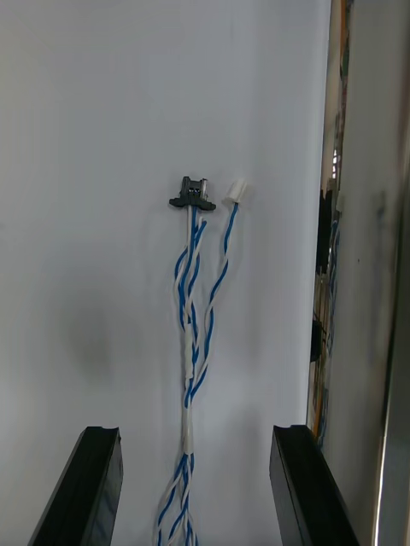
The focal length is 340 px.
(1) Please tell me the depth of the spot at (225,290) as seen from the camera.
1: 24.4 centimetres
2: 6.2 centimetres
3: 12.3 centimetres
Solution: 3
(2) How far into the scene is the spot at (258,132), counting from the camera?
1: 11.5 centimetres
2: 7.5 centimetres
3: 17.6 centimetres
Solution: 1
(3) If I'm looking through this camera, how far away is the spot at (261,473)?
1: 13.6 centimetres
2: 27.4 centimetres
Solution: 1
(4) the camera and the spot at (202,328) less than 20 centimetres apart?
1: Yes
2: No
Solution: 1
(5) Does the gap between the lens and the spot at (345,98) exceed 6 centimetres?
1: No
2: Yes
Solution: 2
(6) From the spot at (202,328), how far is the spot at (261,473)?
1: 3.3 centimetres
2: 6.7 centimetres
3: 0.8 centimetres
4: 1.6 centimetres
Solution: 2
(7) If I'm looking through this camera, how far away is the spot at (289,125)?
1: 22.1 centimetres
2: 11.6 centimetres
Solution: 2
